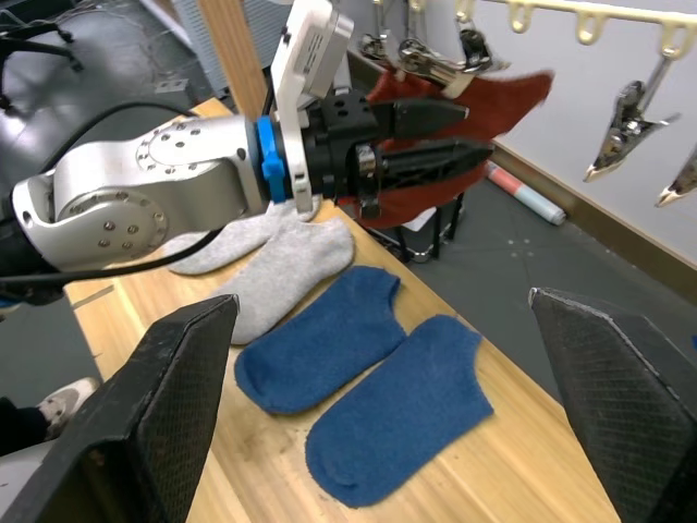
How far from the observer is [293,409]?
1.107ft

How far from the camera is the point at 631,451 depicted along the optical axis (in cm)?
6.8

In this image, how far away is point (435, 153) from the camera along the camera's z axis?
24.6 centimetres

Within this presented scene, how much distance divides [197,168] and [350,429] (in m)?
0.223

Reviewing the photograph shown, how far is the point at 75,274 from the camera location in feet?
0.737

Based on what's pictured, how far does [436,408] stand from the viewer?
1.098 feet

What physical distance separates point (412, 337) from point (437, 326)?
0.024 metres

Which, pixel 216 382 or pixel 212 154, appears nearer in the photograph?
pixel 216 382

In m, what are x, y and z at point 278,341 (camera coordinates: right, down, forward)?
(-0.063, 0.072, 0.378)

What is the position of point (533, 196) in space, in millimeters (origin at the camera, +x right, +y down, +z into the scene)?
(514, -178, 1194)

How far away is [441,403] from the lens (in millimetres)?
336

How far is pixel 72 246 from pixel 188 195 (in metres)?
0.064

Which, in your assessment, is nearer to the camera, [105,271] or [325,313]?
[105,271]

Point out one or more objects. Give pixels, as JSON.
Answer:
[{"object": "rust-red knit sock", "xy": [423, 201]}]

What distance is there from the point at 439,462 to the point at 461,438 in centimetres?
2.4

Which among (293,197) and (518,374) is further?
(518,374)

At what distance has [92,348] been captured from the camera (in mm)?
406

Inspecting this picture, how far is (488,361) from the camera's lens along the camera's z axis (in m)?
0.357
